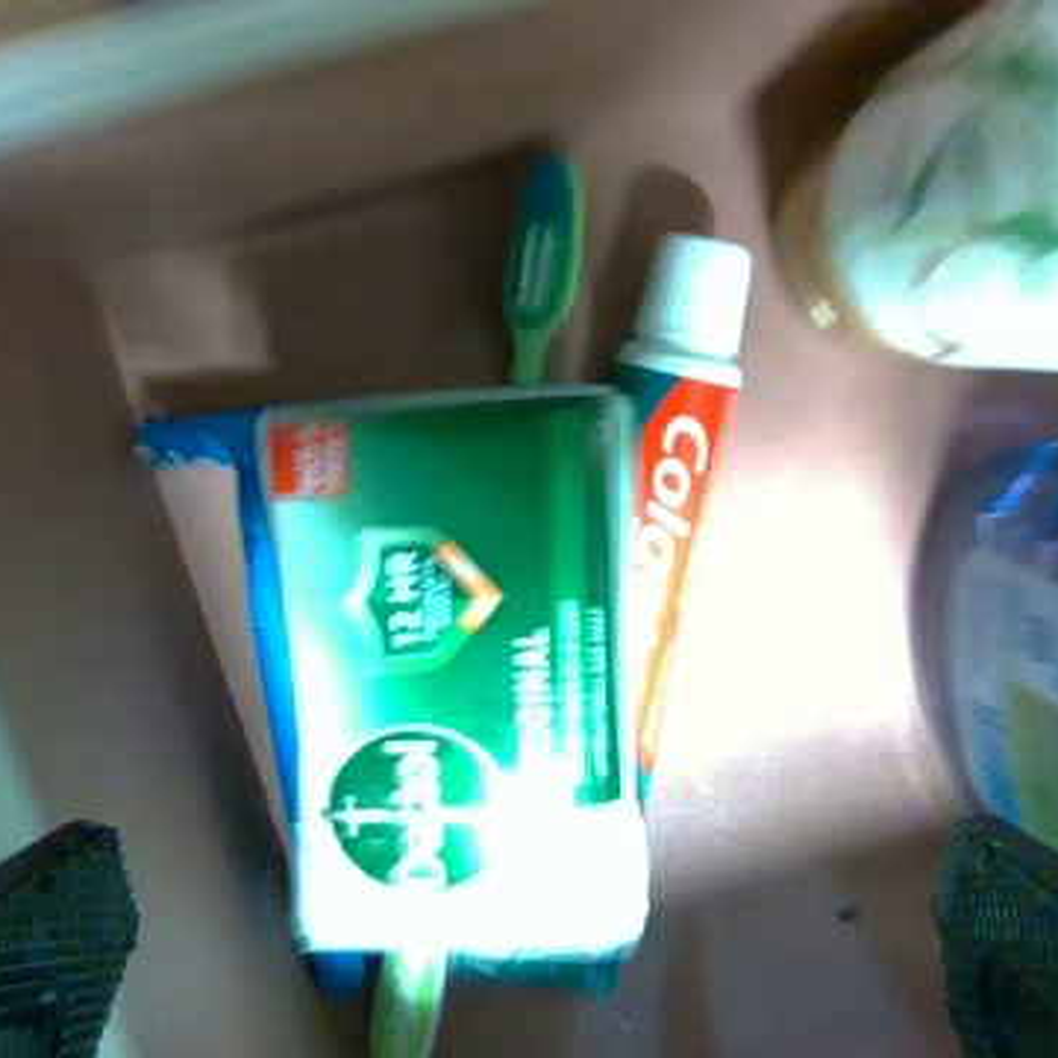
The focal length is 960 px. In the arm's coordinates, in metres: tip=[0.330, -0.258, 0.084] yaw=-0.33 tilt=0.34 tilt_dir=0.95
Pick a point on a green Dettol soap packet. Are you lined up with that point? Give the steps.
Green Dettol soap packet: pixel (448, 498)
Going straight down, the gripper lands at: (470, 726)
Gap right in the image ≈ -0.004 m
Gap up in the image ≈ 0.033 m
Image right, in the arm's axes = (cos(yaw), sin(yaw)) = (cos(-0.33), sin(-0.33)) = (0.946, -0.324)
Image up, in the arm's axes = (-sin(yaw), cos(yaw)) = (0.324, 0.946)
Move = gap right × image right + gap up × image up = -0.004 × (0.946, -0.324) + 0.033 × (0.324, 0.946) = (0.007, 0.033) m
New position = tip + move = (0.330, -0.258) + (0.007, 0.033) = (0.337, -0.225) m
Length of the move = √(0.007² + 0.033²) = 0.034 m
Lined up (within 0.02 m)? 0.034 ≥ 0.02, so no
